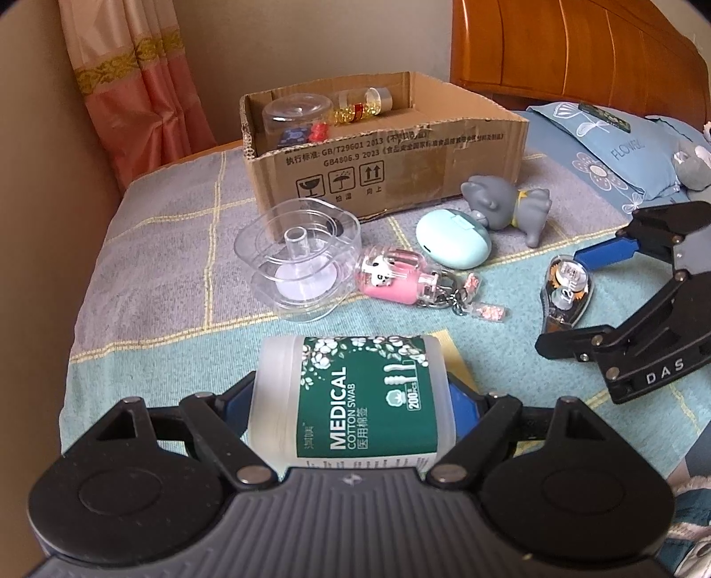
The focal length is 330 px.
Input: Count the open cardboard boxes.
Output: There is one open cardboard box.
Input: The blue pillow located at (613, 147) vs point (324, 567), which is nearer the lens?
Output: point (324, 567)
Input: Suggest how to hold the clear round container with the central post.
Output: Gently, by its outer rim
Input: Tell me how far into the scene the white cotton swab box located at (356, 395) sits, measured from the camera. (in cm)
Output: about 12.6cm
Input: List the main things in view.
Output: There is a cardboard box with items inside, a clear round container, a pink and clear keyring, a pale mint oval case, a grey toy animal, a container of cotton swabs, a curtain and robot grippers.
